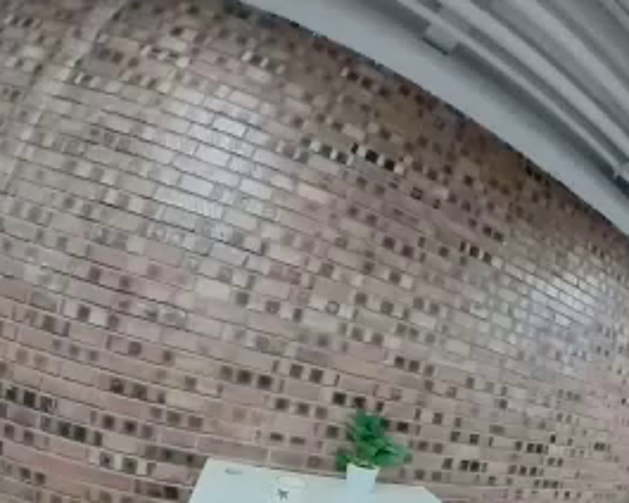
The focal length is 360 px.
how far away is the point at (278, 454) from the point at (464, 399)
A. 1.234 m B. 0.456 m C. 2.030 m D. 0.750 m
D
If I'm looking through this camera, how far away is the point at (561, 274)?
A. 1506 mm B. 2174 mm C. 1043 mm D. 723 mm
A
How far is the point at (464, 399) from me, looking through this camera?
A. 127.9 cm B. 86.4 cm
A
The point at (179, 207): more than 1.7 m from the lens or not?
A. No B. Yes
A
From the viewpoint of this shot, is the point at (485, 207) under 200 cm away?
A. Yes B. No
A
